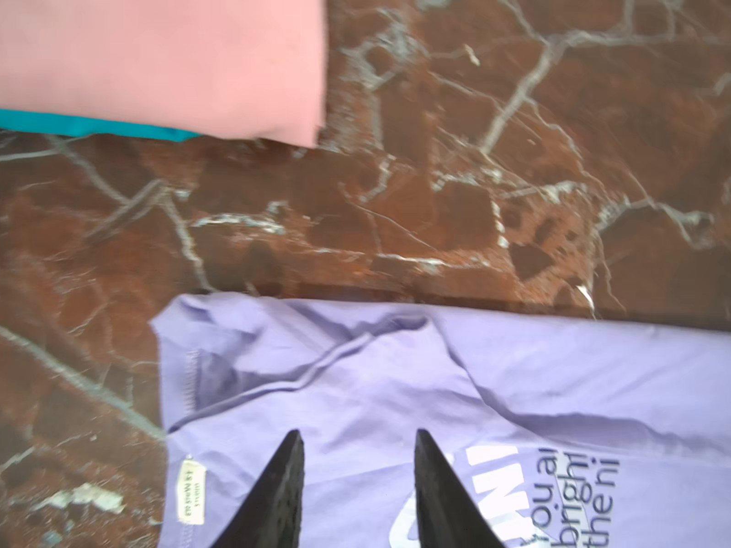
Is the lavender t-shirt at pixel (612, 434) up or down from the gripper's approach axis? Down.
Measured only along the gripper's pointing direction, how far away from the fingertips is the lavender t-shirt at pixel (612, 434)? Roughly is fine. 7 cm.
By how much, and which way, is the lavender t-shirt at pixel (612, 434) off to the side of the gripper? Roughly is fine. 17 cm right.
